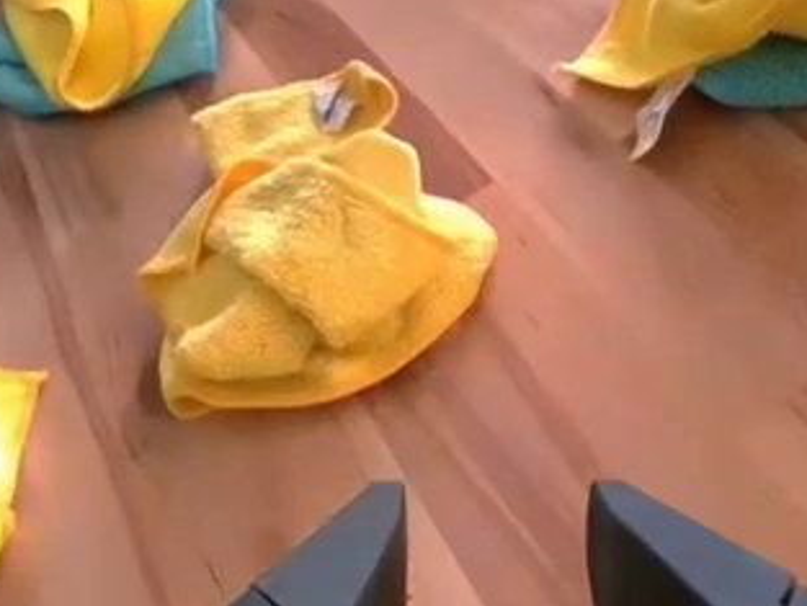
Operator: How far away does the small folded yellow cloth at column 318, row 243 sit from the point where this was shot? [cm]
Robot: 27.7
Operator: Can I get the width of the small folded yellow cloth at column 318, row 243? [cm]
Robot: 12.8
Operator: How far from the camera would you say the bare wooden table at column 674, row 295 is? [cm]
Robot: 27.2
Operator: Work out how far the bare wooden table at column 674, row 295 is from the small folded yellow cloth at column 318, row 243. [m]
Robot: 0.118
